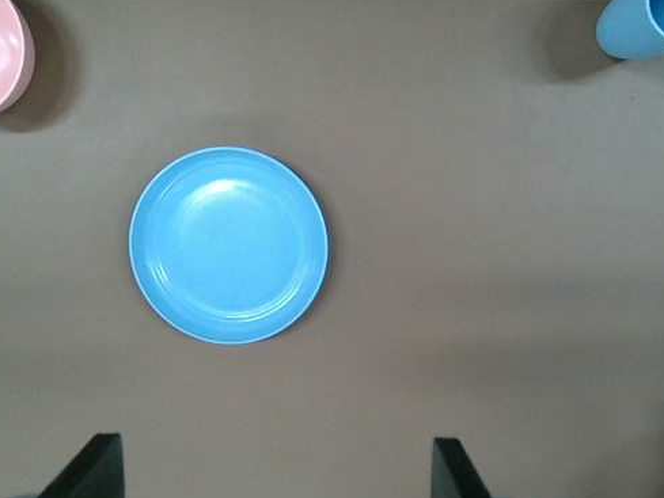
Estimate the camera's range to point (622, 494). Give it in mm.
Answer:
Around 577 mm.
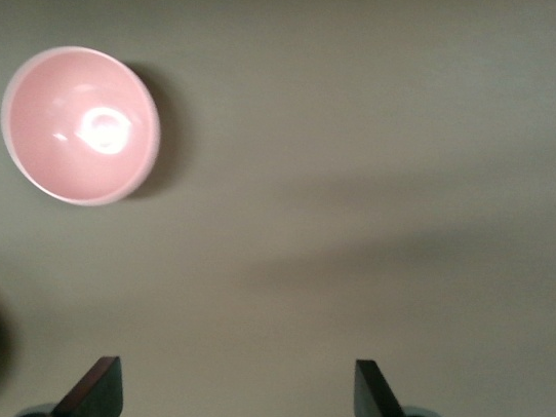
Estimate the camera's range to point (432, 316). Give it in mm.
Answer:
Around 436 mm.
